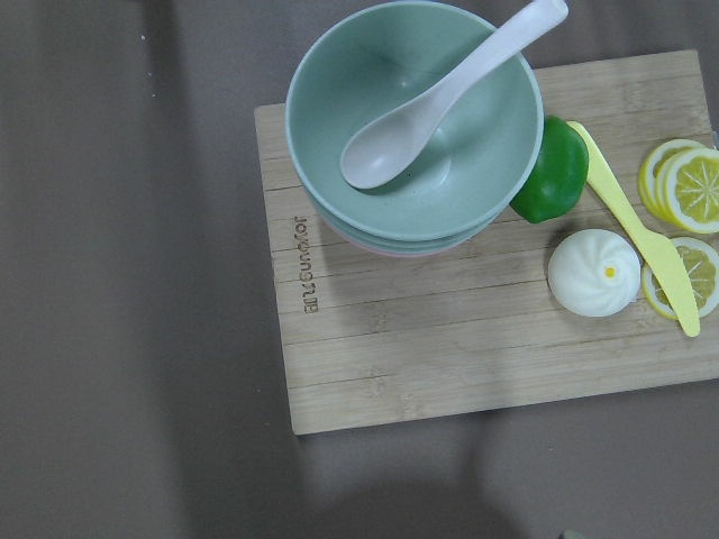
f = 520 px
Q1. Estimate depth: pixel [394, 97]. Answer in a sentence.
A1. In camera coordinates, pixel [394, 97] has a depth of 13.1 in.

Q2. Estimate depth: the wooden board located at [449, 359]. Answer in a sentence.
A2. In camera coordinates, the wooden board located at [449, 359] has a depth of 14.6 in.

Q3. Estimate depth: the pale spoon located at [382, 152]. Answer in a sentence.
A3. In camera coordinates, the pale spoon located at [382, 152] has a depth of 12.4 in.

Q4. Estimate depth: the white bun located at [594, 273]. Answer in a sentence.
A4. In camera coordinates, the white bun located at [594, 273] has a depth of 13.4 in.

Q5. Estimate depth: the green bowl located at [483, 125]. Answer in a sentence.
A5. In camera coordinates, the green bowl located at [483, 125] has a depth of 12.4 in.

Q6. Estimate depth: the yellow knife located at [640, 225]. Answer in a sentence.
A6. In camera coordinates, the yellow knife located at [640, 225] has a depth of 14.6 in.

